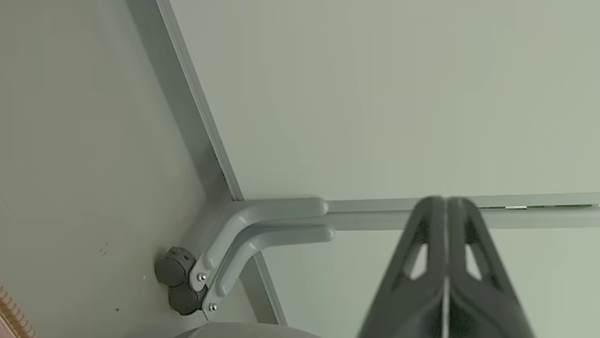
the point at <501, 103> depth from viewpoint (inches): 30.9
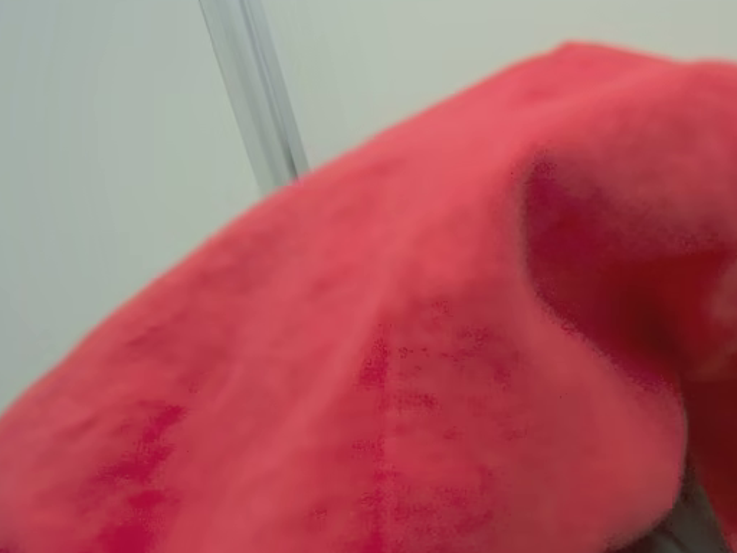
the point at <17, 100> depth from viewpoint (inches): 34.8
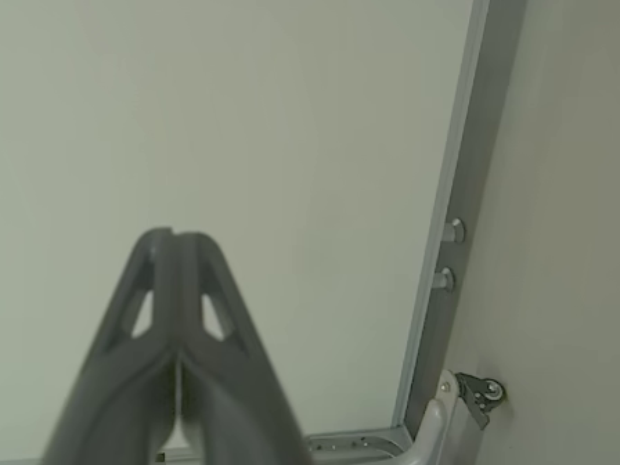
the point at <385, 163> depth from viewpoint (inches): 38.0
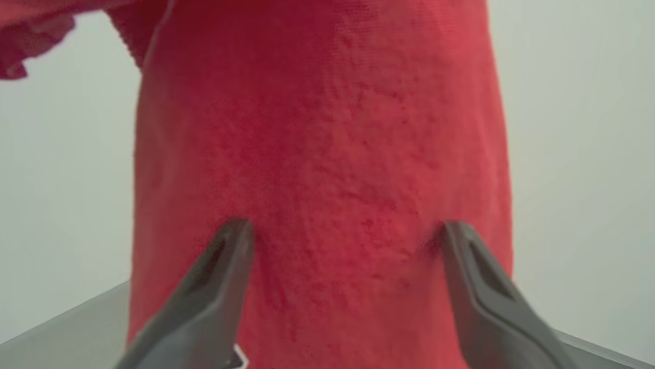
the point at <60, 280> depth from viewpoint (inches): 31.4
